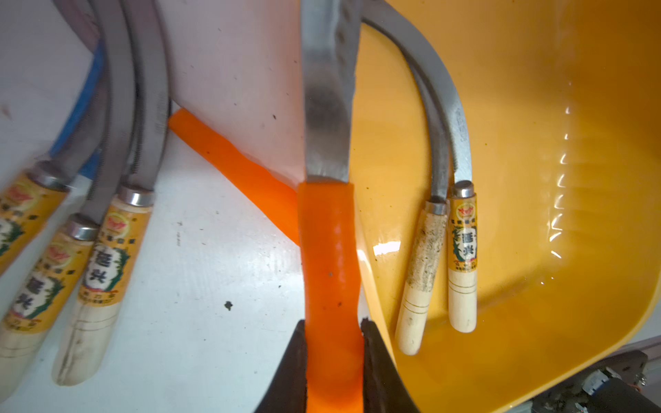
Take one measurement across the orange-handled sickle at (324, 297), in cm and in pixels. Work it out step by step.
Physical size ~ 1.8 cm
Endpoints: (305, 298), (358, 296)
Size in pixels = sqrt((358 - 305)**2 + (298 - 296)**2) = 53 px
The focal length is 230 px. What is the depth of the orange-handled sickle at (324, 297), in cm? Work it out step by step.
Depth = focal length * physical size / size in pixels = 230 * 1.8 / 53 = 7.8 cm
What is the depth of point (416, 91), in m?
0.177
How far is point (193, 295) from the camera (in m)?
0.180
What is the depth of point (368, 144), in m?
0.179
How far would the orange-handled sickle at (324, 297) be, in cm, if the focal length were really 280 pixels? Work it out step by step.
Depth = focal length * physical size / size in pixels = 280 * 1.8 / 53 = 9.5 cm
